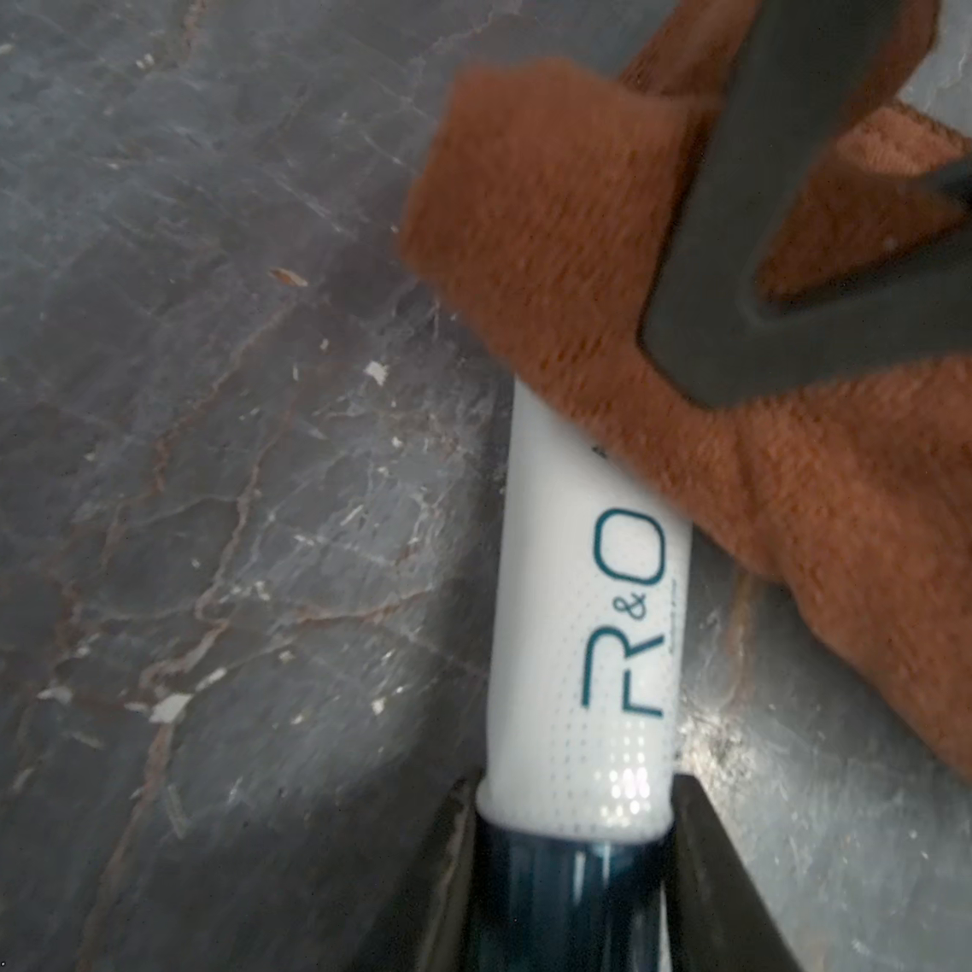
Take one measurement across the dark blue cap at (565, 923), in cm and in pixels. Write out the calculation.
True size ~ 2.4 cm
Endpoints: (478, 917), (659, 930)
Apparent size = sqrt((659 - 478)**2 + (930 - 917)**2) = 181 px
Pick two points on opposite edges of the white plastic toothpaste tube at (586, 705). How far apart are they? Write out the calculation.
True size ~ 2.8 cm
Endpoints: (489, 697), (676, 714)
Apparent size = sqrt((676 - 489)**2 + (714 - 697)**2) = 188 px
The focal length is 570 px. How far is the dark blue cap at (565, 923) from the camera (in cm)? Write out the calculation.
Depth = focal length * true size / apparent size = 570 * 2.4 / 181 = 7.6 cm
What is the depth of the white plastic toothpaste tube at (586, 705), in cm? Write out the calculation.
Depth = focal length * true size / apparent size = 570 * 2.8 / 188 = 8.5 cm
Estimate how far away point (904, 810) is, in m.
0.121
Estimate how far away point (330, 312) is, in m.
0.116
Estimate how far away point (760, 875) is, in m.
0.109
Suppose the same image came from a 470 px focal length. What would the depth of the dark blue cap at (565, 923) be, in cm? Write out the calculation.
Depth = focal length * true size / apparent size = 470 * 2.4 / 181 = 6.2 cm
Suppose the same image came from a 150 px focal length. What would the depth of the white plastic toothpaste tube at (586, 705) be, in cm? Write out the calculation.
Depth = focal length * true size / apparent size = 150 * 2.8 / 188 = 2.2 cm
